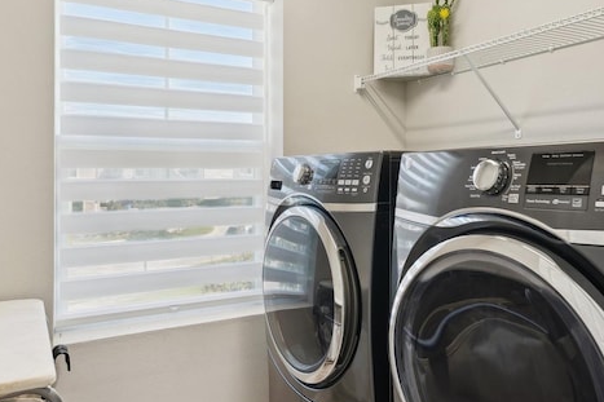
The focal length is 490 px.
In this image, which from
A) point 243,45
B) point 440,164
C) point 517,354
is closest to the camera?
point 517,354

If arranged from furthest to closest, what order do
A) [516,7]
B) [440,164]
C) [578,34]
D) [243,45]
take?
[243,45] > [516,7] > [578,34] > [440,164]

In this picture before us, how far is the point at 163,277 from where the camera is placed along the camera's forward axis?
6.66 ft

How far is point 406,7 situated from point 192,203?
131 centimetres

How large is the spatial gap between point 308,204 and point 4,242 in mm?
1021

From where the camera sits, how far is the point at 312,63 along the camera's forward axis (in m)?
2.17

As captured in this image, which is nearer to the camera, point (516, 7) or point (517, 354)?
point (517, 354)

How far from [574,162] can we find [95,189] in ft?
5.45

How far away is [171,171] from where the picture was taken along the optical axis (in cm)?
204

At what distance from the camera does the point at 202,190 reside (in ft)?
6.80

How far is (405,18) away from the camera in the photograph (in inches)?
86.1

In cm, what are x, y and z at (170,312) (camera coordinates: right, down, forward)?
(-54, 45, 205)

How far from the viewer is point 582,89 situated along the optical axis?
5.19ft

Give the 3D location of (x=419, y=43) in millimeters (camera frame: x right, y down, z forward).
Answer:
(535, -717, 2164)

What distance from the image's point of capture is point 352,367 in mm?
1372

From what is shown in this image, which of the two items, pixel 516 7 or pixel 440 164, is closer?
pixel 440 164

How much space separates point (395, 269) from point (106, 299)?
4.17ft

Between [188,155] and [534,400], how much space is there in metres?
1.57

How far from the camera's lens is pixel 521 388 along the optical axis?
890 millimetres

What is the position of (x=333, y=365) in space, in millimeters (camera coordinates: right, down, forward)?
(89, 463, 1408)

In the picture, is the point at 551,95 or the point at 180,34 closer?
the point at 551,95

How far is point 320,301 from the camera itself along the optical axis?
1474 millimetres

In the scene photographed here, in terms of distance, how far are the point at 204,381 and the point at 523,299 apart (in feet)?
4.85
